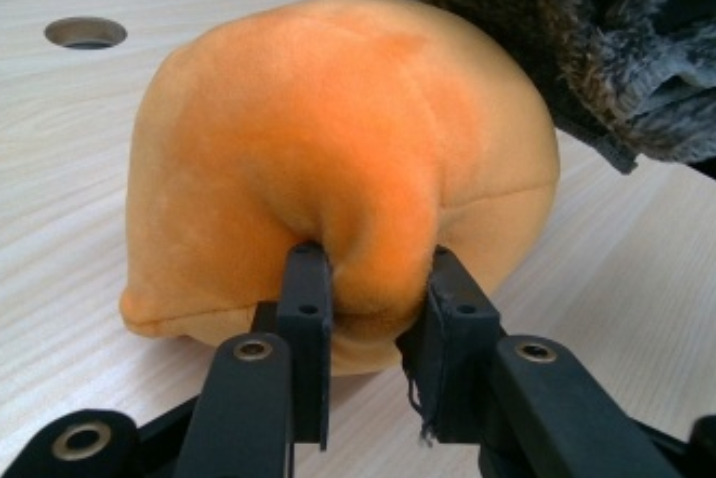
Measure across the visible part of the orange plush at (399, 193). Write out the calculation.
Actual size ≈ 10.1 cm
Edges: (133, 138), (544, 223)
Size in the image = √((544 − 133)² + (223 − 138)²) = 420 px
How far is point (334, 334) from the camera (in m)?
0.096
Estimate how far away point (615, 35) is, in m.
0.111
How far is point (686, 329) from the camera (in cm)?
21.7
